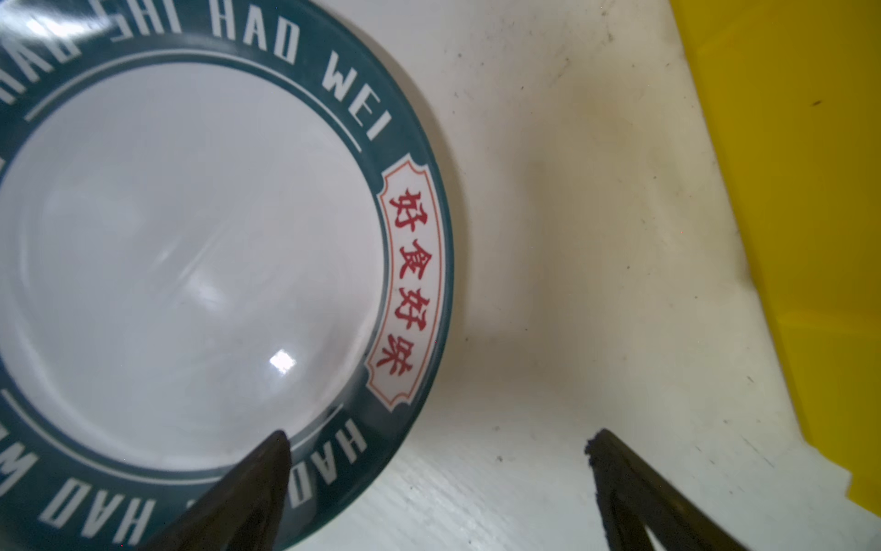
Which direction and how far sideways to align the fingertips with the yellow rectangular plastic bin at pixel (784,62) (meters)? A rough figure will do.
right by 0.11
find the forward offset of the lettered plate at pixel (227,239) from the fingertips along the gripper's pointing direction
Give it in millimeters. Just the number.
42
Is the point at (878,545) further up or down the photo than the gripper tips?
down
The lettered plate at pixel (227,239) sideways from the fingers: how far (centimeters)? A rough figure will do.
left by 8
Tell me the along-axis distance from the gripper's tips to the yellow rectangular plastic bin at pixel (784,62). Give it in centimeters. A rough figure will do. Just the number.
5
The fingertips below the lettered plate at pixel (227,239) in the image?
yes
